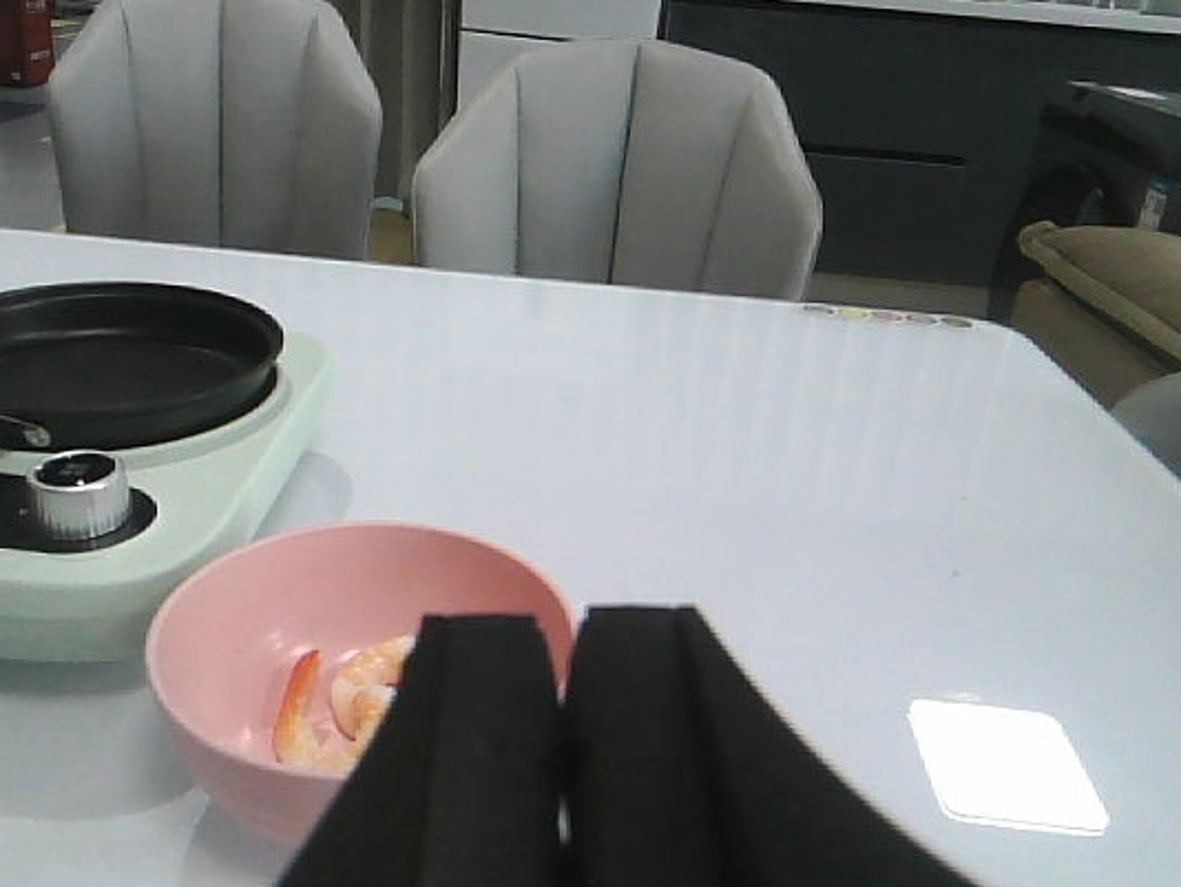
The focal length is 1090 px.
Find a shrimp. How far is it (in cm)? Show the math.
Position in the image: (361, 686)
Endpoints: (341, 731), (386, 640)
Apparent size = sqrt((386 - 341)**2 + (731 - 640)**2) = 102 px
Physical size ~ 3.7 cm
Distance = focal length * physical size / apparent size = 1090 * 3.7 / 102 = 39.5 cm
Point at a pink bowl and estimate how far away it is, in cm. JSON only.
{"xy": [337, 587], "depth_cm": 39.1}
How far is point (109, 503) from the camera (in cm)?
37.8
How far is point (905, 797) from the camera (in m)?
0.380
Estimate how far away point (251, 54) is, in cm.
172.7
